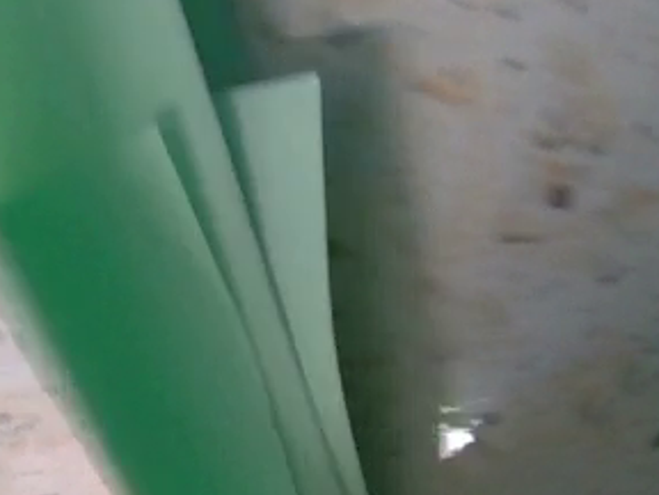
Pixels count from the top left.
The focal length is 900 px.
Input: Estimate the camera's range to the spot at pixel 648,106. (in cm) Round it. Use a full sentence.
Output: The spot at pixel 648,106 is at a depth of 8 cm.
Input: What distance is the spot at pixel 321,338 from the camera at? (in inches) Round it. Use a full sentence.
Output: In camera coordinates, the spot at pixel 321,338 has a depth of 4 in.
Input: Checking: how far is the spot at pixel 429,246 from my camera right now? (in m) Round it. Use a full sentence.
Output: From the viewpoint of this photo, the spot at pixel 429,246 is 0.09 m away.
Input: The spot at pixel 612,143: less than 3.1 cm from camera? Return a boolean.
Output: False
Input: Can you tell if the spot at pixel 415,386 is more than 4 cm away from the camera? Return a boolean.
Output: True
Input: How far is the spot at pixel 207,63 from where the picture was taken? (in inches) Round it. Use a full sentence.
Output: In this image, the depth of the spot at pixel 207,63 is roughly 4 in.
